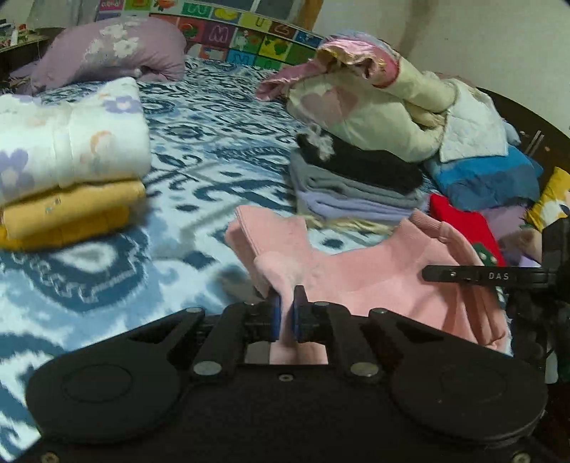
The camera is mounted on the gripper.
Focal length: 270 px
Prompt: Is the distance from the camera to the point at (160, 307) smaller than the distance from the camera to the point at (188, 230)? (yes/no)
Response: yes

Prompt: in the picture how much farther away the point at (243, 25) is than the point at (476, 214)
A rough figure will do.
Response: That's about 61 cm.

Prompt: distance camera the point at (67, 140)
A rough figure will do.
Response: Somewhere near 17 cm.

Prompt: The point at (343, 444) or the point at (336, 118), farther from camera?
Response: The point at (336, 118) is further away.

